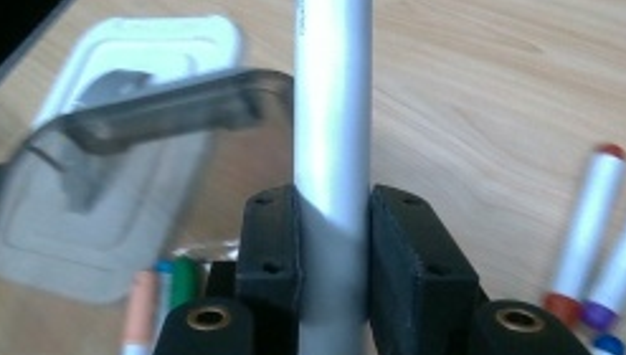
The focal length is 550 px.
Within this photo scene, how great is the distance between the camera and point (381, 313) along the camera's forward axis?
0.299ft

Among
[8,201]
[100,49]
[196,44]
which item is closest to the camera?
[8,201]

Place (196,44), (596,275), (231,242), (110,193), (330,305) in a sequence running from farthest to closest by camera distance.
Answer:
(196,44), (110,193), (231,242), (596,275), (330,305)

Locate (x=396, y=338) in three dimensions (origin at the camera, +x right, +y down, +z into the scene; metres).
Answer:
(0.012, 0.024, 0.082)

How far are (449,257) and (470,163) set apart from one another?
10.29 inches

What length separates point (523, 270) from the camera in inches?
11.57

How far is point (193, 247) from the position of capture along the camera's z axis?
35.9 cm

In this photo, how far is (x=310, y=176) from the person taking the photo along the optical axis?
100mm

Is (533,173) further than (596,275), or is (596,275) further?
(533,173)

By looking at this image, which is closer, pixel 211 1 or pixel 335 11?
pixel 335 11

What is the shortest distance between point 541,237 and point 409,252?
0.24 meters

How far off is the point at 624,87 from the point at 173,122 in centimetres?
25.2

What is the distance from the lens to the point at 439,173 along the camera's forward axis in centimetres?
33.4

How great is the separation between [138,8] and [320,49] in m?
0.45

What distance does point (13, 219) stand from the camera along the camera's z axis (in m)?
0.26

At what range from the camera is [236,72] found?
246 millimetres

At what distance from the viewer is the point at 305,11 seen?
4.00 inches

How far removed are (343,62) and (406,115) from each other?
267 mm

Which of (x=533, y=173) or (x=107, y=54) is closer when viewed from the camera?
(x=533, y=173)

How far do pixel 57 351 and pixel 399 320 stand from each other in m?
0.34

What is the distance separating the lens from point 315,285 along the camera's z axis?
0.10m

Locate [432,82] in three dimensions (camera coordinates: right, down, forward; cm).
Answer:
(7.6, -6.1, 36.6)

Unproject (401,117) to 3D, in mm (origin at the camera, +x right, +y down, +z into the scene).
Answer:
(56, -38, 360)
